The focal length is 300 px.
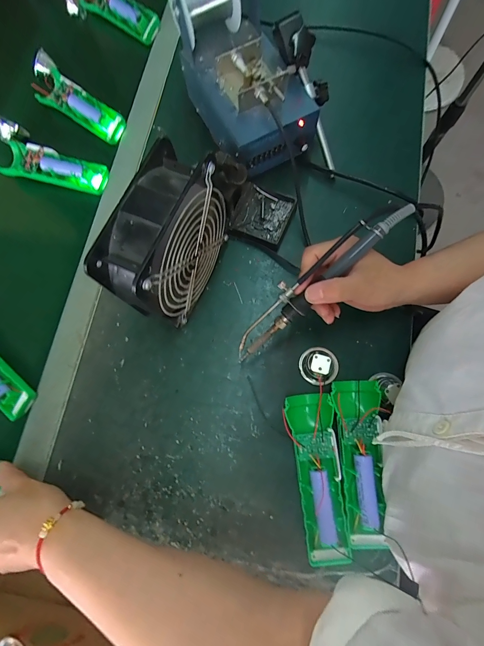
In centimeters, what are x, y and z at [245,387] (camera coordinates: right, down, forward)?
(0.4, 7.6, 35.4)

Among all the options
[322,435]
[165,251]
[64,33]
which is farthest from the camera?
[64,33]

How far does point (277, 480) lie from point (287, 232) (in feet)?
0.985

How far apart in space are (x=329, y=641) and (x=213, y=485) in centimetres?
19.6

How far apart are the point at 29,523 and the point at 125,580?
0.103m

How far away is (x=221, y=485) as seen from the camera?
33.0 centimetres

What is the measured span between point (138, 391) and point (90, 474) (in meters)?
0.104

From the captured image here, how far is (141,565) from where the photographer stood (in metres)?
0.225

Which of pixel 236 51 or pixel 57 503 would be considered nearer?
pixel 57 503

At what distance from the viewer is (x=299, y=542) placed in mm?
310

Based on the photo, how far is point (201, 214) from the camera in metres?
0.285

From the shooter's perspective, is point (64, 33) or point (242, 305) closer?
point (242, 305)

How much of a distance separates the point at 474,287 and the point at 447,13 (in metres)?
1.078

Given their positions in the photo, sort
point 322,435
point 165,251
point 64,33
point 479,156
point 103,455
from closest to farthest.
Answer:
1. point 165,251
2. point 322,435
3. point 103,455
4. point 64,33
5. point 479,156

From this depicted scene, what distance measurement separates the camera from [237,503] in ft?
1.067

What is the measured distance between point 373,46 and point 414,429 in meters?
0.522

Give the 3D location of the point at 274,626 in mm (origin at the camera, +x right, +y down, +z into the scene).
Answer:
(20, 185, 182)

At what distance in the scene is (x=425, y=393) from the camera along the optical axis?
254 millimetres

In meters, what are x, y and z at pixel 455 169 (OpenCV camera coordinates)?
(0.779, -0.560, 1.091)

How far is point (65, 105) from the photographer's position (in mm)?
416

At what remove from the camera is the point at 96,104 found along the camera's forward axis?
1.352ft

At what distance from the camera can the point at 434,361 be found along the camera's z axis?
25.9cm

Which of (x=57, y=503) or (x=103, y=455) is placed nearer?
(x=57, y=503)
